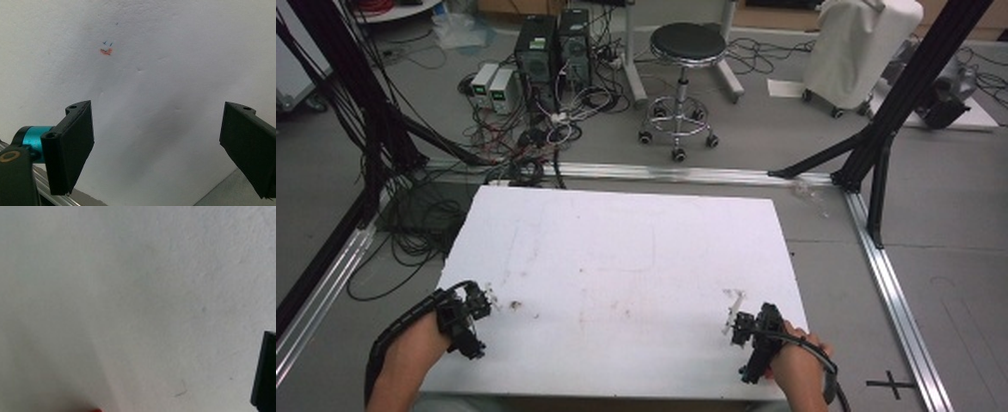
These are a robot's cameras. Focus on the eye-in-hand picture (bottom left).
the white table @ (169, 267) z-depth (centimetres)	13
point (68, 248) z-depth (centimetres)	12
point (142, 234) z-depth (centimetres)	13
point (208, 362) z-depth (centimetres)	14
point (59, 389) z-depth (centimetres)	13
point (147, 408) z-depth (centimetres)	14
